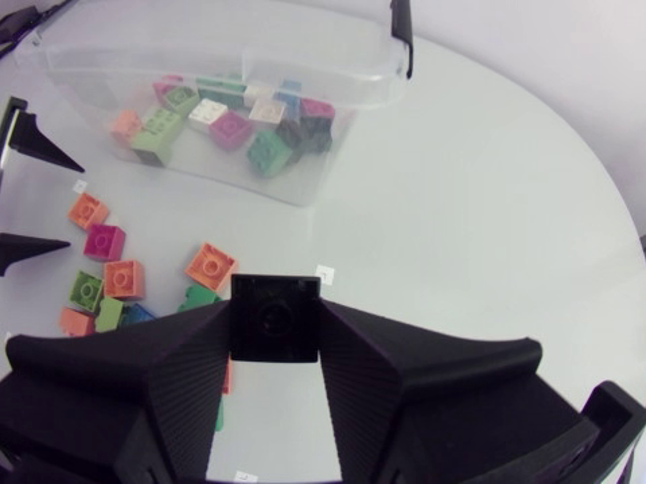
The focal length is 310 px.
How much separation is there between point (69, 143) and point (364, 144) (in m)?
0.366

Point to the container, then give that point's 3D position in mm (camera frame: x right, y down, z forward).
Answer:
(224, 81), at (-44, -75, 124)

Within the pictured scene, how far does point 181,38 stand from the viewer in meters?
0.263

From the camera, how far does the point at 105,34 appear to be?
0.621 feet

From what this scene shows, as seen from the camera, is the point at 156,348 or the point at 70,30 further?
the point at 70,30

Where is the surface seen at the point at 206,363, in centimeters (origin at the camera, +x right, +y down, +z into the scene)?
(-2.8, 3.1, 6.9)

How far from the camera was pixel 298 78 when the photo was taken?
0.386ft

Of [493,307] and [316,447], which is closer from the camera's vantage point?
[316,447]

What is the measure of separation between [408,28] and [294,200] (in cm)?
17.8

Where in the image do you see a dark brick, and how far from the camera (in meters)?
(273,319), 0.102 meters

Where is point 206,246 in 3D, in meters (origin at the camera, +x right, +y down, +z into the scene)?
(-0.094, 0.004, 0.237)

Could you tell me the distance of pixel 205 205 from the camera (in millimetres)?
271

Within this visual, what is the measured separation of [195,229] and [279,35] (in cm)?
21.1

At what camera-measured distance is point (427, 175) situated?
0.320 metres

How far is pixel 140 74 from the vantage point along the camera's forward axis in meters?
0.136

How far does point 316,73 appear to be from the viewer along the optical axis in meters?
0.114

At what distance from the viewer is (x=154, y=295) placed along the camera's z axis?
23.5 cm

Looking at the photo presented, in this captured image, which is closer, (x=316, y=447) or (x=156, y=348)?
(x=156, y=348)

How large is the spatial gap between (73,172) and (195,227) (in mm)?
183
